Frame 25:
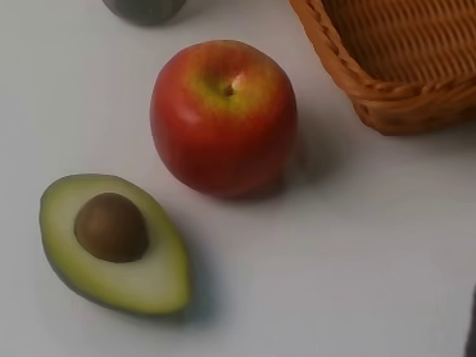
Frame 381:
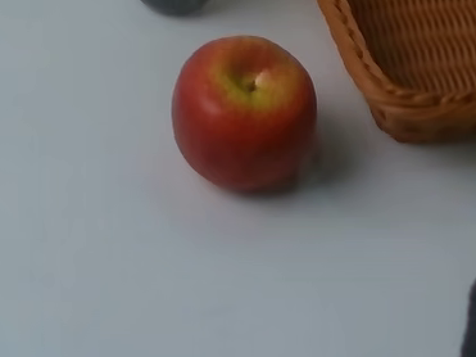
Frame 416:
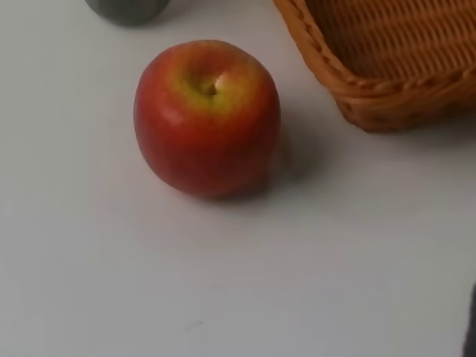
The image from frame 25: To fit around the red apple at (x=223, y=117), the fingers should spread three inches.
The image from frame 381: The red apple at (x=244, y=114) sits fifteen inches from the camera.
